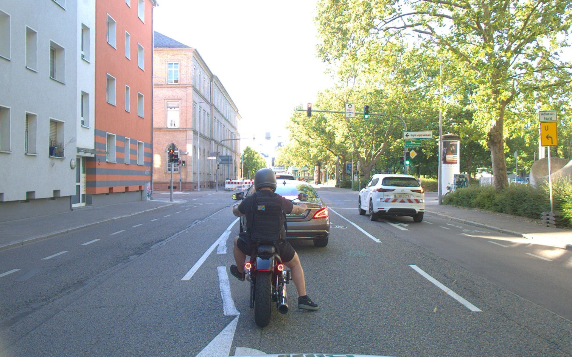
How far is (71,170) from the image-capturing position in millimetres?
19236

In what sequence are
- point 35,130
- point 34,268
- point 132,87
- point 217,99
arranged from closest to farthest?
point 34,268 < point 35,130 < point 132,87 < point 217,99

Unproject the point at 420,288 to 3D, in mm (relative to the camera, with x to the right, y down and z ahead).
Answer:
(1831, 1510, 6765)

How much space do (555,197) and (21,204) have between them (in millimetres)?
17458

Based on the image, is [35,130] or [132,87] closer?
[35,130]

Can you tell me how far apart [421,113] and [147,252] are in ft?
147

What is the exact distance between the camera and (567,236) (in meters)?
12.5

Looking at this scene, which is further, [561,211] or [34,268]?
[561,211]

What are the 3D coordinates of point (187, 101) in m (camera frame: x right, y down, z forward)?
(-10.28, -7.06, 48.10)

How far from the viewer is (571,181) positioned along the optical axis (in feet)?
57.1

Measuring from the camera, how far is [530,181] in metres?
18.5

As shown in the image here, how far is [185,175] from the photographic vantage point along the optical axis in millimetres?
48122

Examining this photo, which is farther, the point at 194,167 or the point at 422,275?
the point at 194,167

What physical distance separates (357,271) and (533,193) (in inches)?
466

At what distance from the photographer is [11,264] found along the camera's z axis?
8.87m

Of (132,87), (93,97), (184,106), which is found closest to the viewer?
(93,97)

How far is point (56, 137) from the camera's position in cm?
1858

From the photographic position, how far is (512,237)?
43.1 ft

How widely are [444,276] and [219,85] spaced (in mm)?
60319

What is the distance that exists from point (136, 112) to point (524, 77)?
68.5 ft

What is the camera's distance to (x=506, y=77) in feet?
66.4

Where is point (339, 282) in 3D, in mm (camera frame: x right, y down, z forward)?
(704, 1481, 6991)

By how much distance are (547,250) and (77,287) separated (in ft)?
31.5
